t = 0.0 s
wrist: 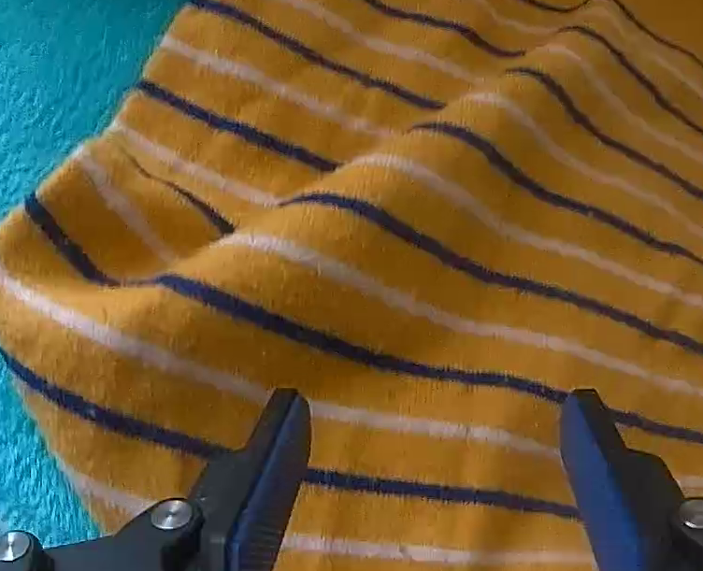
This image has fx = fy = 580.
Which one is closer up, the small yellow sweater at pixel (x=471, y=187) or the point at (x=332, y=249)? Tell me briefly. The point at (x=332, y=249) sits closer.
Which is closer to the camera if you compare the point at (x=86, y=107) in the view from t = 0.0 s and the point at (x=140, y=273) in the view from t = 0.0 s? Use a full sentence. That's the point at (x=140, y=273) in the view from t = 0.0 s.
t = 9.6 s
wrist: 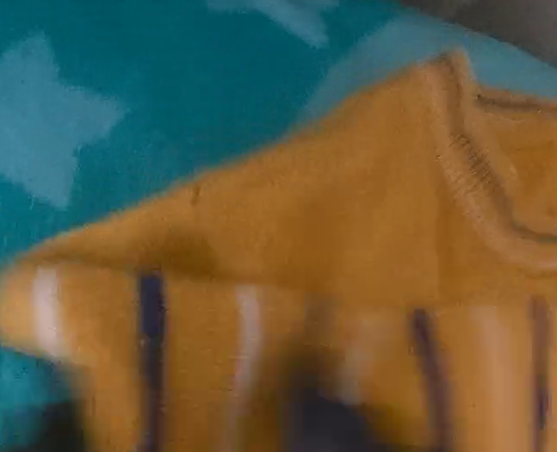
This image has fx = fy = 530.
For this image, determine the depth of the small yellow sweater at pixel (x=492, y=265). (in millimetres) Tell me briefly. Roughly 161 mm from the viewpoint.
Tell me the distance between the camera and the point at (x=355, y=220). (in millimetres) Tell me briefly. It's roughly 133 mm from the lens.
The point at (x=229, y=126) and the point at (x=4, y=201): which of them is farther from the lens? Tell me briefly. The more distant is the point at (x=229, y=126).
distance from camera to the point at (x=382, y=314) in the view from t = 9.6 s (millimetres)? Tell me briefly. 130 mm.
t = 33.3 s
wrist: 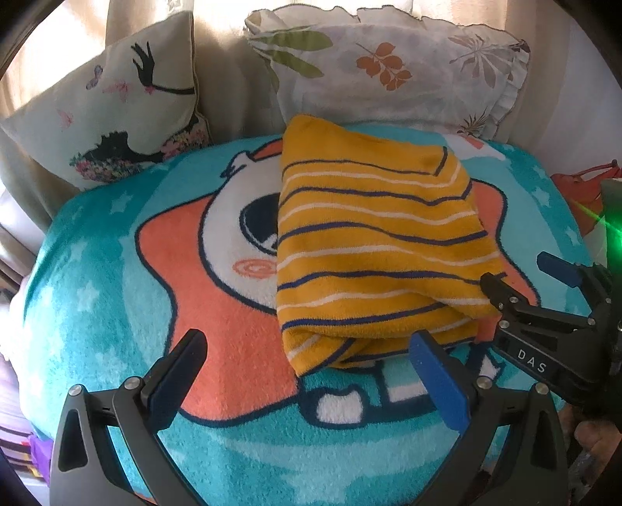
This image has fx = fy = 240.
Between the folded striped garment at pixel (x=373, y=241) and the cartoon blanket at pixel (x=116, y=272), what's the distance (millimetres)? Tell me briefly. Estimated: 304 mm.
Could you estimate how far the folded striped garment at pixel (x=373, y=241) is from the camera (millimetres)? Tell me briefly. 172 mm or so.
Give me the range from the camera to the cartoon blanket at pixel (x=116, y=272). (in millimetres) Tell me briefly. Looks like 238 mm.
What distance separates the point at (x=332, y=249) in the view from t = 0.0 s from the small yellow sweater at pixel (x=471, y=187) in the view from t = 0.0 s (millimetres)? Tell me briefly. It comes to 56 mm.
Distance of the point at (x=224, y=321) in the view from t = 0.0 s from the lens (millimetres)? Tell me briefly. I'd estimate 146 mm.
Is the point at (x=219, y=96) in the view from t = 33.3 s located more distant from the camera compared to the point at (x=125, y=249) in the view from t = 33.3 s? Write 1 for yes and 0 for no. 1
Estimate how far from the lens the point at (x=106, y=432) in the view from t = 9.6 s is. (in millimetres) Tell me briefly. I'd say 95 mm.
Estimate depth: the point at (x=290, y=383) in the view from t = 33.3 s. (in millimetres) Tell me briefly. Looks like 180 mm.
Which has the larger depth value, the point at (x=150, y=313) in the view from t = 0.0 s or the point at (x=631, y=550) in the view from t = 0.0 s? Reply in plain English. Probably the point at (x=150, y=313) in the view from t = 0.0 s.
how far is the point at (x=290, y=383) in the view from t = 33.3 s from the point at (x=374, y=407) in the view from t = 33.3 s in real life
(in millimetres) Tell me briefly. Best guess: 74 mm.
